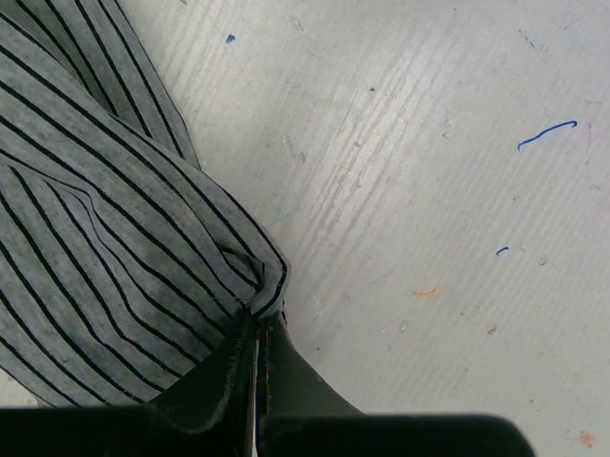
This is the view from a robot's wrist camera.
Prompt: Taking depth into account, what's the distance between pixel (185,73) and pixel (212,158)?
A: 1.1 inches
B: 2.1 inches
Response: A: 1.1 inches

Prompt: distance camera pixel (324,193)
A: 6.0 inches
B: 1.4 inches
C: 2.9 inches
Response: A: 6.0 inches

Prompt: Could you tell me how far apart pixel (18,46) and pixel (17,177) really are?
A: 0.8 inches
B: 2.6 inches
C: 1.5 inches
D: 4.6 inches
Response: C: 1.5 inches

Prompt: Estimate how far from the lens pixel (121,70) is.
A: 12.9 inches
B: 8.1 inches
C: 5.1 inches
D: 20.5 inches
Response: C: 5.1 inches

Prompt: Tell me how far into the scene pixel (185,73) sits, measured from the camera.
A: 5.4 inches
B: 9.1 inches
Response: A: 5.4 inches

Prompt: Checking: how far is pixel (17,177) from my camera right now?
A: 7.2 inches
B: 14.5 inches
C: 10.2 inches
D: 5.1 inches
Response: D: 5.1 inches

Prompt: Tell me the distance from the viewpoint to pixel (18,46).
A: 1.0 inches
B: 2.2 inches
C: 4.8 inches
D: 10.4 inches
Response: C: 4.8 inches

